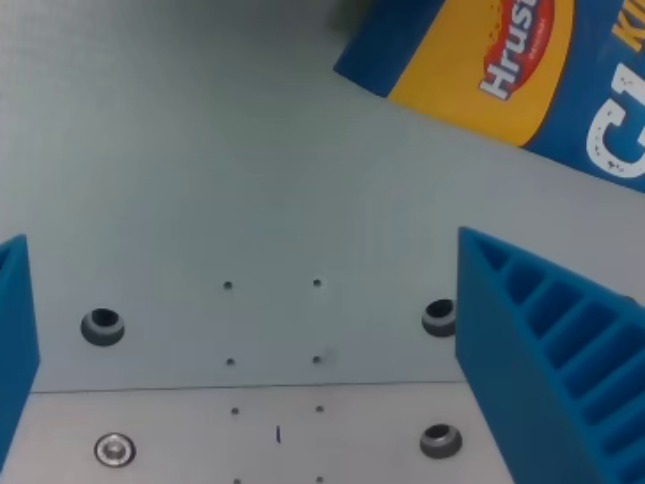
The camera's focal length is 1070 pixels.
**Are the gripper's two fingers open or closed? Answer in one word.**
Open

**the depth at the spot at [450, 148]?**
Approx. 16.5 inches

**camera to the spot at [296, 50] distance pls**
Approx. 15.5 inches

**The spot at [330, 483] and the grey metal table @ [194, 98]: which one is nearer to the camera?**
The grey metal table @ [194, 98]

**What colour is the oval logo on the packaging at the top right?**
The oval logo is red with white lettering.

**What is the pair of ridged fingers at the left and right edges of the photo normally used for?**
They are used to grip and pick up objects.

